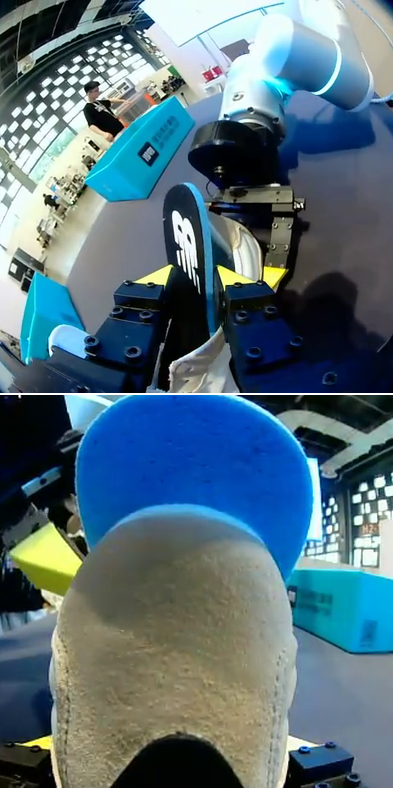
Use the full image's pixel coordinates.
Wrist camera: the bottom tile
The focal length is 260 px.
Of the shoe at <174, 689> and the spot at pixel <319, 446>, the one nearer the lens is the shoe at <174, 689>.
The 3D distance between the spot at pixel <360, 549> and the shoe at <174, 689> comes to 6.59 m.
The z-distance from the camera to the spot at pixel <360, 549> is 5.21 m.
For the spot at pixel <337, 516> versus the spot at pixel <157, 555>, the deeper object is the spot at pixel <337, 516>.
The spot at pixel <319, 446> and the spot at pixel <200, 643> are 6.18 m apart.
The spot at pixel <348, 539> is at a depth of 5.45 m.
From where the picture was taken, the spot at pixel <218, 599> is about 0.07 m away.
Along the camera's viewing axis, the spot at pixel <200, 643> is 0.06 m out.
